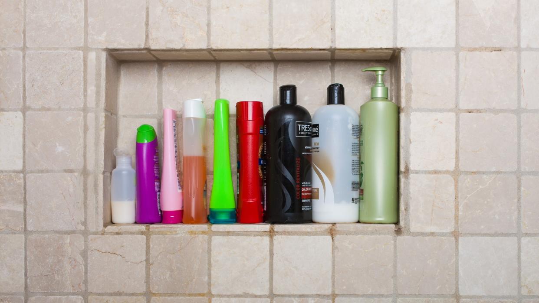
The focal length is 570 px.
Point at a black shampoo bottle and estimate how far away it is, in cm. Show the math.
Location: (287, 161)
Edges: (287, 85), (287, 223)
Size in the image = 223 - 85 = 138 px
Real size: about 24.1 cm
Depth = focal length * real size / size in the image = 570 * 24.1 / 138 = 99.5 cm
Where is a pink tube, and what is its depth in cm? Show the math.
Location: (170, 171)
Edges: (169, 108), (172, 223)
Size in the image = sqrt((172 - 169)^2 + (223 - 108)^2) = 115 px
Real size: about 20.6 cm
Depth = focal length * real size / size in the image = 570 * 20.6 / 115 = 102.1 cm
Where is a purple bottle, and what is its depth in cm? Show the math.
Location: (147, 176)
Edges: (146, 124), (149, 222)
Size in the image = sqrt((149 - 146)^2 + (222 - 124)^2) = 98 px
Real size: about 17.6 cm
Depth = focal length * real size / size in the image = 570 * 17.6 / 98 = 102.4 cm
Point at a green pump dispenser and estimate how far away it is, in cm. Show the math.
Location: (379, 155)
Edges: (379, 66), (379, 223)
Size in the image = 223 - 66 = 157 px
Real size: about 27.4 cm
Depth = focal length * real size / size in the image = 570 * 27.4 / 157 = 99.5 cm
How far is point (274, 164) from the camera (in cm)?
100.1
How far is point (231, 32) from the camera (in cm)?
100.8
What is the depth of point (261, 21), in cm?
100.7
